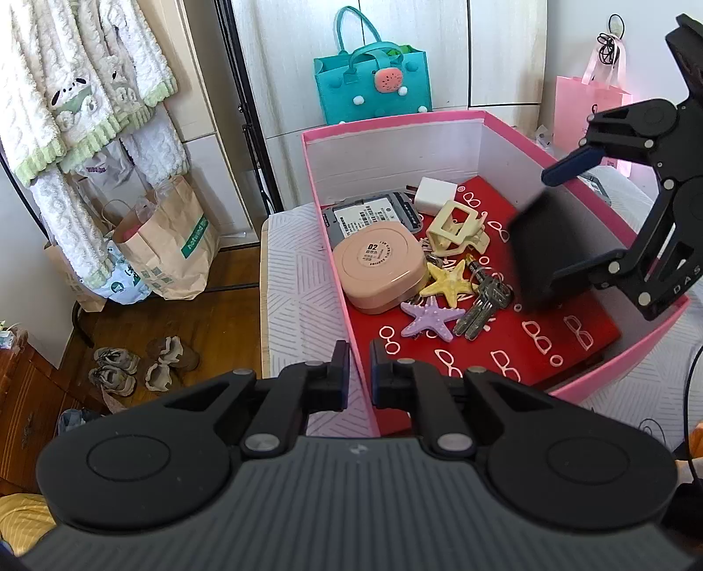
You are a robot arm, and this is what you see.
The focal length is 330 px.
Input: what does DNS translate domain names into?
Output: IP addresses
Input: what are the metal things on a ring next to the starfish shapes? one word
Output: Keys
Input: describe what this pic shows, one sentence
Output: A black gripper faces an open pink-rimmed box holding small items like keys, star shapes and a peach container, with another robot arm reaching in from the right and clothes, bags and shoes in the background.
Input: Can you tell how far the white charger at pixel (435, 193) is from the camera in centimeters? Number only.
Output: 33.9
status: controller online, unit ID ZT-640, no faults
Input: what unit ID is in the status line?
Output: ZT-640
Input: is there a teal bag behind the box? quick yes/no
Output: Yes, there is
